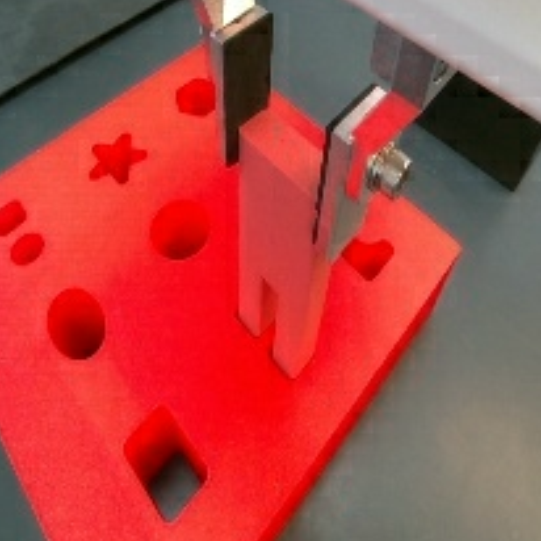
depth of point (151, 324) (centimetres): 21.1
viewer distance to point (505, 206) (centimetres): 32.7
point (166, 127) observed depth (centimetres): 28.0
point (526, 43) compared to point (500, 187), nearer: point (526, 43)
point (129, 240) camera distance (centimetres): 23.5
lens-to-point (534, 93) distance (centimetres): 6.3
